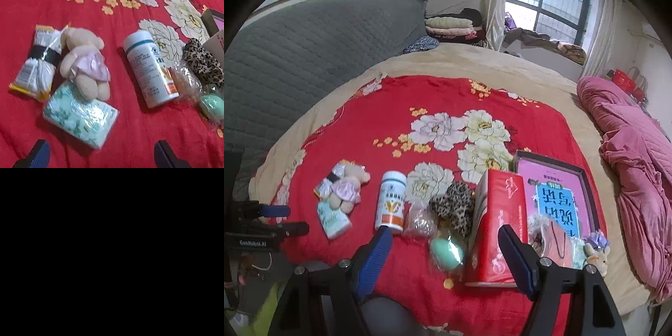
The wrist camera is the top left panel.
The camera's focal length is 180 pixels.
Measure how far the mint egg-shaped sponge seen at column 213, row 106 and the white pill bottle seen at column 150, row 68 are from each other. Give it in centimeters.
approximately 12.8cm

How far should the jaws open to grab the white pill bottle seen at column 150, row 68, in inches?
approximately 1.8in

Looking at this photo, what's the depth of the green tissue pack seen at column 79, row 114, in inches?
approximately 7.6in

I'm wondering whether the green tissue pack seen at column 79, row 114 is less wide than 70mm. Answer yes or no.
yes

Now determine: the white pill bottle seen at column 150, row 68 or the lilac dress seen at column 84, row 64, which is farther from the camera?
the white pill bottle

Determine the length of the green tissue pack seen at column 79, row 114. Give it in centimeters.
approximately 7.8cm

